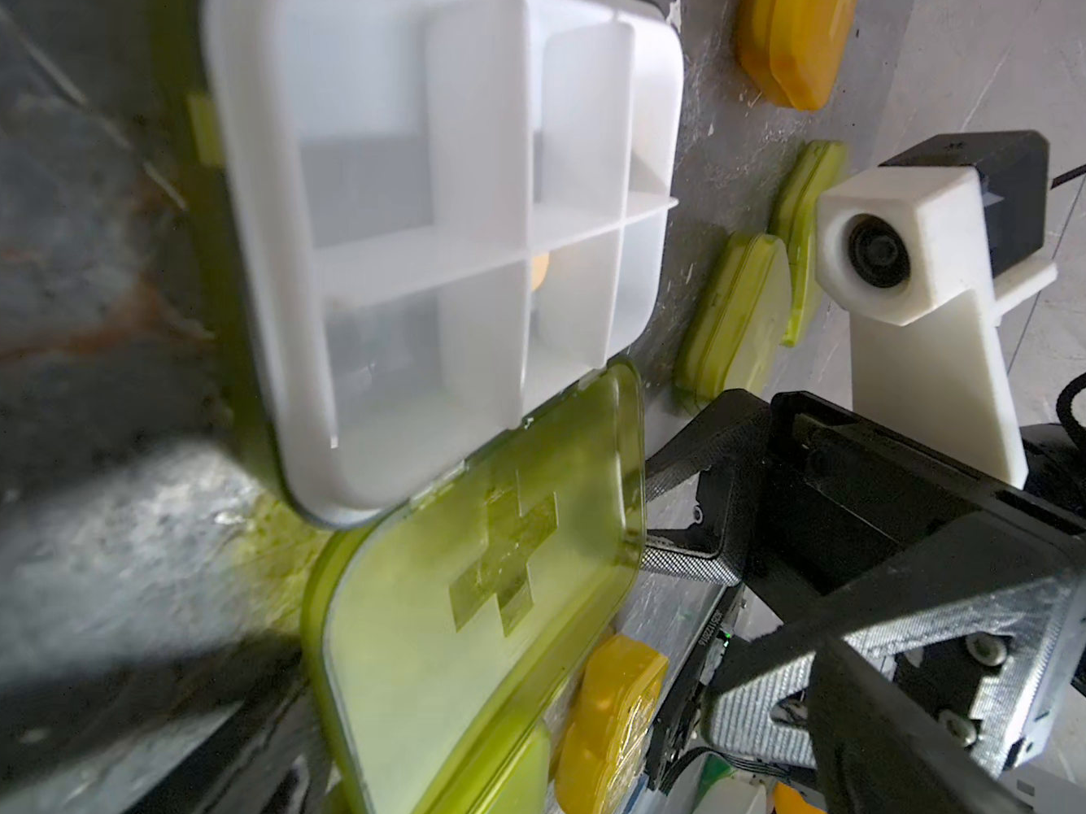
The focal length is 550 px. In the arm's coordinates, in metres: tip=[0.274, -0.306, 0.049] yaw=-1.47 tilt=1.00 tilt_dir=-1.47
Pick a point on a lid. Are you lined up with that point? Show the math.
Lid: at (468, 606)
Spot straight below the gripper: (451, 605)
Gap right in the image ≈ 0.005 m
Gap up in the image ≈ -0.004 m
Image right, in the arm's axes = (cos(yaw), sin(yaw)) = (cos(-1.47), sin(-1.47)) = (0.101, -0.995)
Image up, in the arm's axes = (-sin(yaw), cos(yaw)) = (0.995, 0.101)
Move = gap right × image right + gap up × image up = 0.005 × (0.101, -0.995) + (-0.004) × (0.995, 0.101) = (-0.003, -0.005) m
New position = tip + move = (0.274, -0.306) + (-0.003, -0.005) = (0.271, -0.311) m
Length of the move = √((-0.003)² + (-0.005)²) = 0.006 m
Lined up (within 0.02 m)? 0.006 < 0.02, so yes
